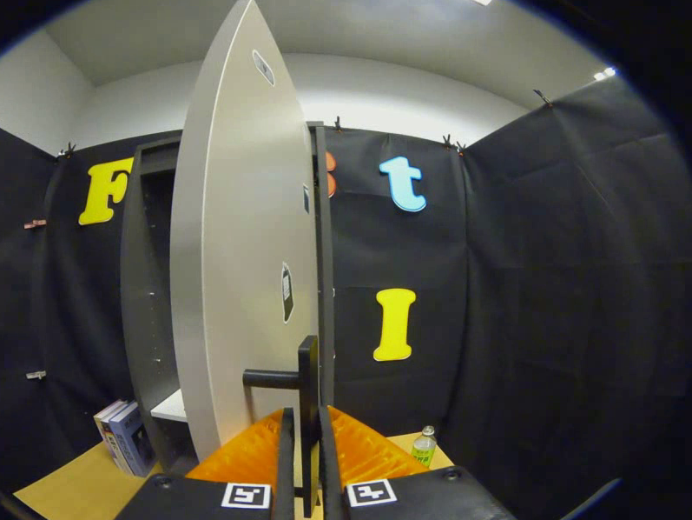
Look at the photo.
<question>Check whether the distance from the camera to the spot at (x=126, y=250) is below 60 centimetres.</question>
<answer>yes</answer>
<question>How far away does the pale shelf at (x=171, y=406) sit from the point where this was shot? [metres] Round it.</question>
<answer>0.41 metres</answer>
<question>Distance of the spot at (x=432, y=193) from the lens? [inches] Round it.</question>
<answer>43 inches</answer>
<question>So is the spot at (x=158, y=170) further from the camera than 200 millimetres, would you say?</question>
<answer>yes</answer>
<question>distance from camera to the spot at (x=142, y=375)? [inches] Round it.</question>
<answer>15 inches</answer>
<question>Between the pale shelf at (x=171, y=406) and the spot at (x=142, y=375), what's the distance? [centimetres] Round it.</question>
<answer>10 centimetres</answer>
